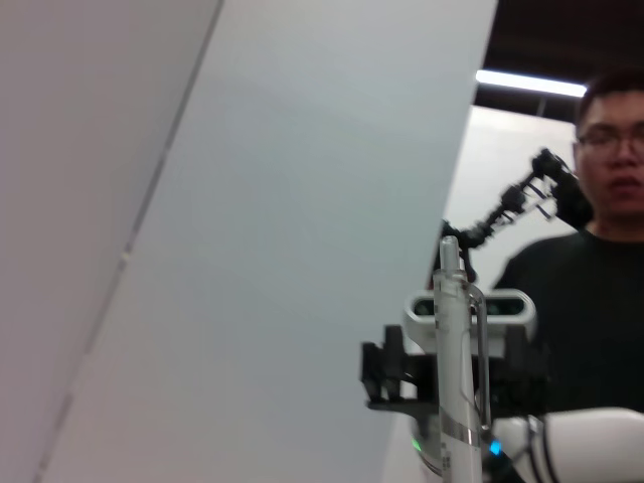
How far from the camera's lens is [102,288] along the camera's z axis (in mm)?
778

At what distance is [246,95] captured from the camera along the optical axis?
858mm

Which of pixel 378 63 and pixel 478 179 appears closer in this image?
pixel 378 63

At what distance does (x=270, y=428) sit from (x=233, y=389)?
0.213ft

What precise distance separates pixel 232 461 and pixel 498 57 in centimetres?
332.8

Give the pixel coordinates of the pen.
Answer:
[454, 382]

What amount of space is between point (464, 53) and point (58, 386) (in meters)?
0.687

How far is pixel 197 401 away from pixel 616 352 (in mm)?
518

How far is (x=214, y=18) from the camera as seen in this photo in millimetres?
877

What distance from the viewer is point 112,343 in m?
0.786

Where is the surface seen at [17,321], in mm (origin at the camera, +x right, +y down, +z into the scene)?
(-305, 80, 633)

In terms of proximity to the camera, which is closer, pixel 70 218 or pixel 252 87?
pixel 70 218

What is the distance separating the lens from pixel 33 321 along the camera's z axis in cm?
66.0

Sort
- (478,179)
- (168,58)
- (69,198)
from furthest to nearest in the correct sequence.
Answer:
(478,179)
(168,58)
(69,198)

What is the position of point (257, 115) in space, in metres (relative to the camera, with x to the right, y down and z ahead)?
(-0.081, -0.179, 0.850)

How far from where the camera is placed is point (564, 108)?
3582mm

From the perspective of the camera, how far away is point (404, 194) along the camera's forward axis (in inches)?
32.22

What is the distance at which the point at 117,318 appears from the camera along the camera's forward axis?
793mm
